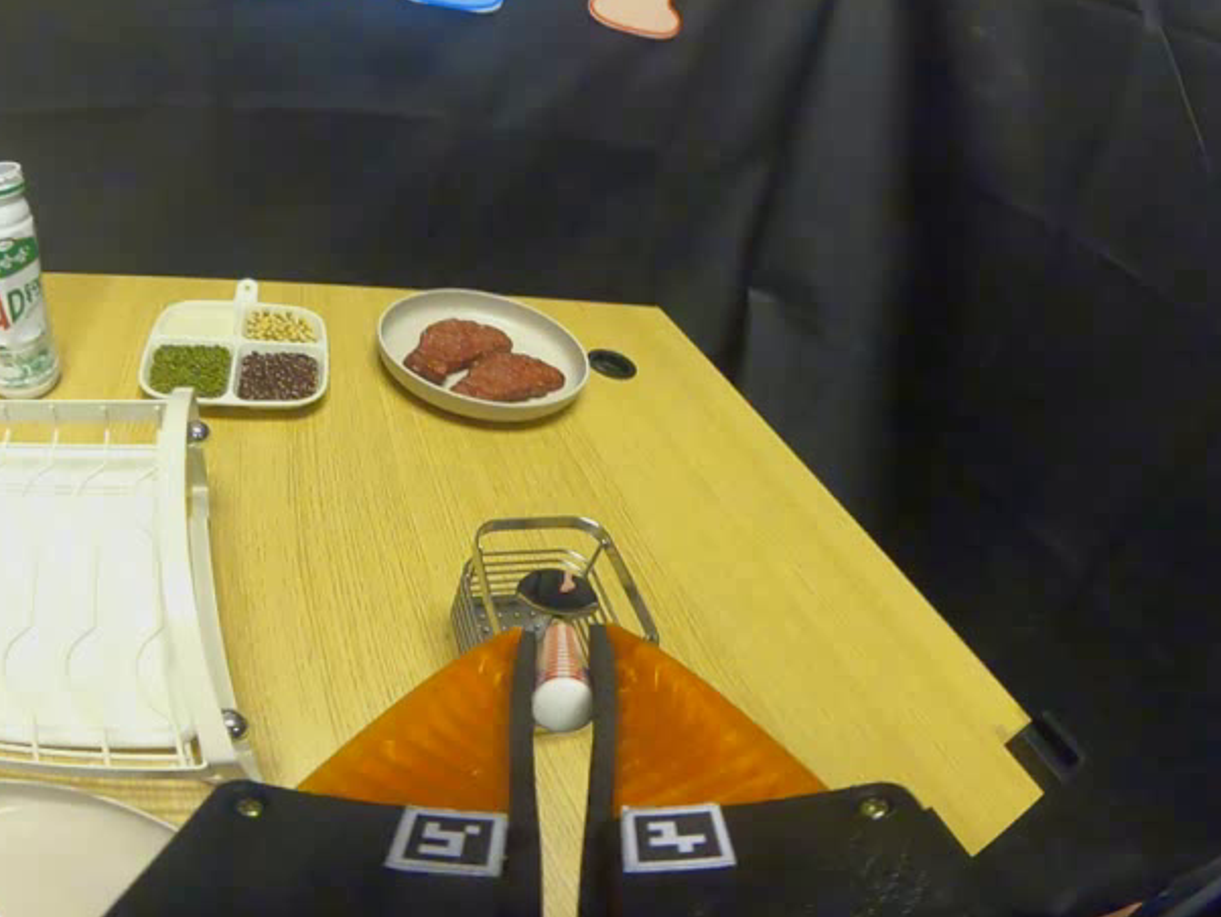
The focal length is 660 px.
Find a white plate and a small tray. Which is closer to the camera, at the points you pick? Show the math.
White plate: at (426, 307), depth ≈ 62.3 cm
Small tray: at (201, 323), depth ≈ 50.9 cm
Comparison: 50.9 < 62.3
Closer: small tray
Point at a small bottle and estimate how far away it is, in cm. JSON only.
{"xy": [21, 287], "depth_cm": 32.4}
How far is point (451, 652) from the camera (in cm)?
33.3
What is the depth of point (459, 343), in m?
0.578
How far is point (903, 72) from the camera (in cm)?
87.0
